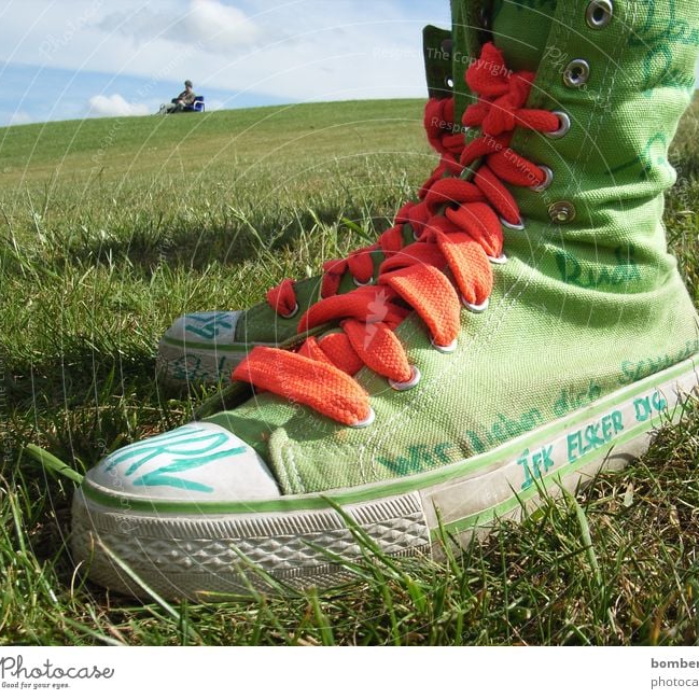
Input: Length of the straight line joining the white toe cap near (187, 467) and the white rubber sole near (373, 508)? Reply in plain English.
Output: It's about 2.8 in.
